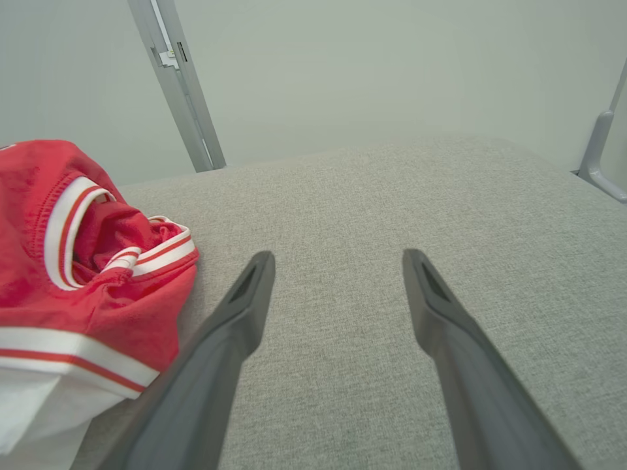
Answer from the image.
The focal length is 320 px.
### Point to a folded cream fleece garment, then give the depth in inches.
No folded cream fleece garment visible

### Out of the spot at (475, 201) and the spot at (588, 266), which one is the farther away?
spot at (475, 201)

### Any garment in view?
Yes

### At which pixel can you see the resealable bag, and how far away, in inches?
No resealable bag in view

